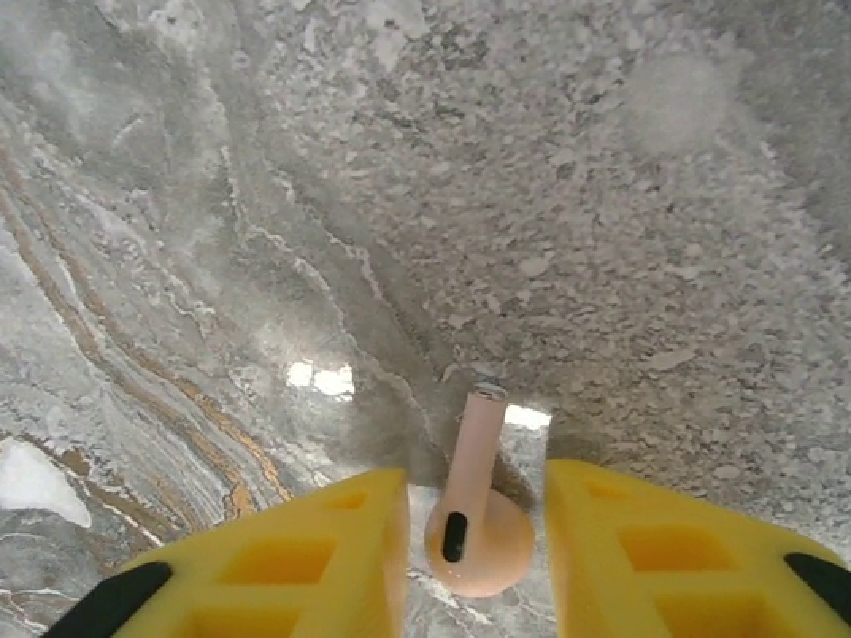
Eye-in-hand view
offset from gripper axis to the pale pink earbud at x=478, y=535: right: 0.0 centimetres / down: 0.3 centimetres
